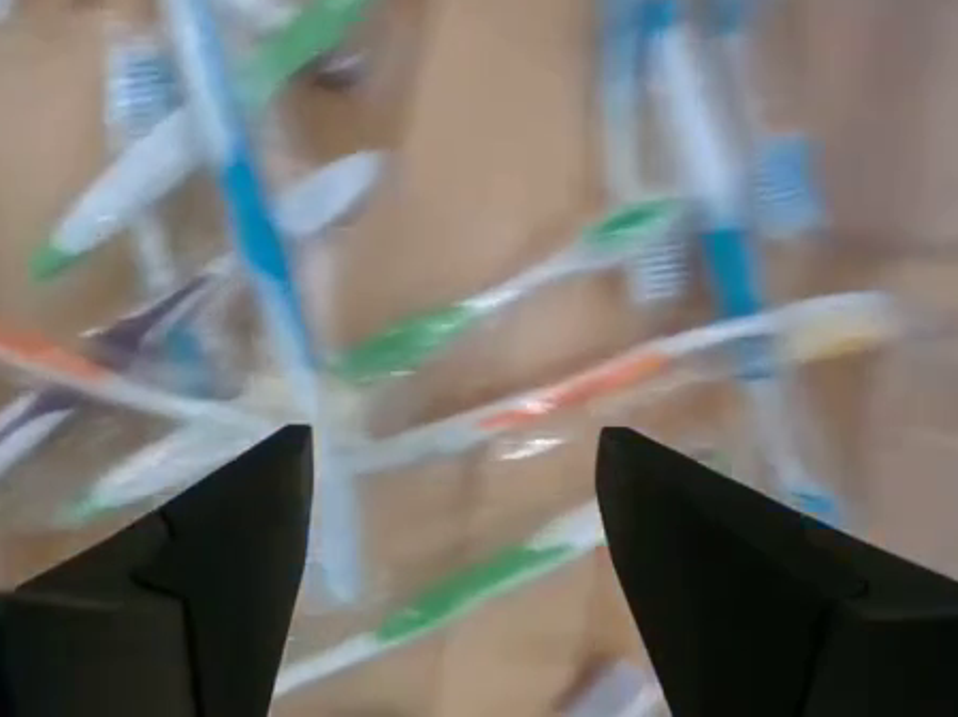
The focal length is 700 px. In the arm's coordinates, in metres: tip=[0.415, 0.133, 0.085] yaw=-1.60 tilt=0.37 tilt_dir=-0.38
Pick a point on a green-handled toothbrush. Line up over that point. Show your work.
Green-handled toothbrush: at (393, 353)
Spot straight below the gripper: (382, 396)
Error right in the image ≈ 0.003 m
Error up in the image ≈ 0.012 m
Image right, in the arm's axes = (cos(yaw), sin(yaw)) = (cos(-1.60), sin(-1.60)) = (-0.029, -1.000)
Image up, in the arm's axes = (-sin(yaw), cos(yaw)) = (1.000, -0.029)
Move = error right × image right + error up × image up = 0.003 × (-0.029, -1.000) + 0.012 × (1.000, -0.029) = (0.012, -0.003) m
Target = tip + move = (0.415, 0.133) + (0.012, -0.003) = (0.427, 0.130) m
Distance to move = √(0.012² + (-0.003)²) = 0.012 m
Lined up before moving (within 0.02 m)? 0.012 < 0.02, so yes
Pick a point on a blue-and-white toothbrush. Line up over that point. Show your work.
Blue-and-white toothbrush: at (336, 532)
Spot straight below the gripper: (382, 396)
Error right in the image ≈ -0.013 m
Error up in the image ≈ -0.038 m
Image right, in the arm's axes = (cos(yaw), sin(yaw)) = (cos(-1.60), sin(-1.60)) = (-0.029, -1.000)
Image up, in the arm's axes = (-sin(yaw), cos(yaw)) = (1.000, -0.029)
Move = error right × image right + error up × image up = -0.013 × (-0.029, -1.000) + (-0.038) × (1.000, -0.029) = (-0.038, 0.014) m
Target = tip + move = (0.415, 0.133) + (-0.038, 0.014) = (0.377, 0.147) m
Distance to move = √((-0.038)² + 0.014²) = 0.040 m
Lined up before moving (within 0.02 m)? 0.040 ≥ 0.02, so no
